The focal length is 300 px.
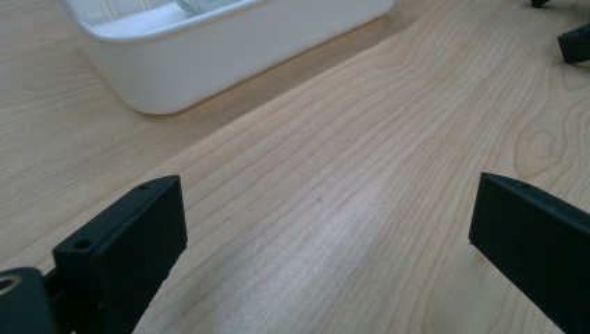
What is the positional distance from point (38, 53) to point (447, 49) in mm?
279

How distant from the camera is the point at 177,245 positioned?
8.6cm

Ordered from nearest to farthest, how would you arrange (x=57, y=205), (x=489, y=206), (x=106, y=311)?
(x=106, y=311) → (x=489, y=206) → (x=57, y=205)

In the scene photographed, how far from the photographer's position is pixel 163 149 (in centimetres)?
14.8

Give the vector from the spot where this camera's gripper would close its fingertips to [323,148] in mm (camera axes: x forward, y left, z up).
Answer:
(40, -5, 17)

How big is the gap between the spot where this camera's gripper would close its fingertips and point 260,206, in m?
0.032

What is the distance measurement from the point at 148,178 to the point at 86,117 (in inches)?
2.30

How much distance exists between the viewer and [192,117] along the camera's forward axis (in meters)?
0.164

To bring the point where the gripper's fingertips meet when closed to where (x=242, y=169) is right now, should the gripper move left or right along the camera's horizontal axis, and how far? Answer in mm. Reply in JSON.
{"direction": "left", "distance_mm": 34}

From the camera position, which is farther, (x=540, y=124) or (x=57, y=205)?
(x=540, y=124)

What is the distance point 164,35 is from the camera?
122 millimetres

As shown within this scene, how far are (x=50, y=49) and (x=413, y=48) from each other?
9.78 inches

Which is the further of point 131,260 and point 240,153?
point 240,153

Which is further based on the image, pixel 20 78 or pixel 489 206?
pixel 20 78

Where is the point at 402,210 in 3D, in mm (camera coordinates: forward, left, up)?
(133, -47, -19)

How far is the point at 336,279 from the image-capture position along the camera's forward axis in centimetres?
11.4

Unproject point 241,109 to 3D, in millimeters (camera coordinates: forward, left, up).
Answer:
(169, 30, 32)

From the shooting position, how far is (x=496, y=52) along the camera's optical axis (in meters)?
0.221

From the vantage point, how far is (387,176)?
14.5cm

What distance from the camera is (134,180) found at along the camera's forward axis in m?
0.137

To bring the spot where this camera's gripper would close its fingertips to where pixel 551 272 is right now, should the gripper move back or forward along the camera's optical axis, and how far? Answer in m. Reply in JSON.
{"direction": "back", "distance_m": 0.046}

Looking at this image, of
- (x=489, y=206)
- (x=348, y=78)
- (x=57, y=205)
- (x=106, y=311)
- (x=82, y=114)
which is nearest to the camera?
(x=106, y=311)

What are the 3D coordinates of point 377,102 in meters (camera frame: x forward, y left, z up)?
(0.179, -0.049, 0.038)

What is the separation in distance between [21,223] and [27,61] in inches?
4.90

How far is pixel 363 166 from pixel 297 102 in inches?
2.22

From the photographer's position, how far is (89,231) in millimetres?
62

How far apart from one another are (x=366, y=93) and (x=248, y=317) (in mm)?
138
